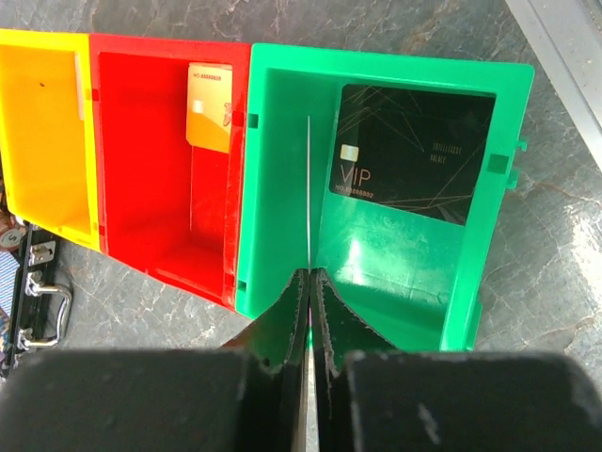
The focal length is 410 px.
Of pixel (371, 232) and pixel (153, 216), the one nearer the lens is pixel (371, 232).
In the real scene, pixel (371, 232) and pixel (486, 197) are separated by 112 mm, point to point.
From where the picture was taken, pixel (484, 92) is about 145 mm away.
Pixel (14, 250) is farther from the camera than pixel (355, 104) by 238 mm.
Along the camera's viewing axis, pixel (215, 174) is 318 mm out.
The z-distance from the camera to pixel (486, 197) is 153 mm.
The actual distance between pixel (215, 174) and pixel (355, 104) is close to 133 mm.
